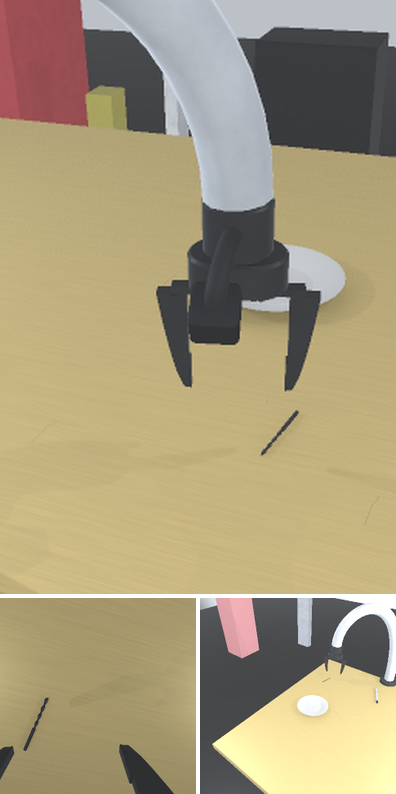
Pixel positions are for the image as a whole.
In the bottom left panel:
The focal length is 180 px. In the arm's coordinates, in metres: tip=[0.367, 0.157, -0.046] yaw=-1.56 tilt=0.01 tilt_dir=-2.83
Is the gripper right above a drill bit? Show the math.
Drill bit: pixel (36, 725)
Where the gripper would land: (70, 715)
Offset right in the picture ≈ -0.032 m
Offset up in the picture ≈ -0.009 m
Picture right, in the arm's axes = (cos(yaw), sin(yaw)) = (cos(-1.56), sin(-1.56)) = (0.011, -1.000)
Picture up, in the arm's axes = (-sin(yaw), cos(yaw)) = (1.000, 0.011)
Move = offset right × picture right + offset up × picture up = -0.032 × (0.011, -1.000) + (-0.009) × (1.000, 0.011) = (-0.009, 0.032) m
Target = tip + move = (0.367, 0.157) + (-0.009, 0.032) = (0.358, 0.189) m
Distance to move = √((-0.009)² + 0.032²) = 0.033 m
Lined up (within 0.02 m)? 0.033 ≥ 0.02, so no
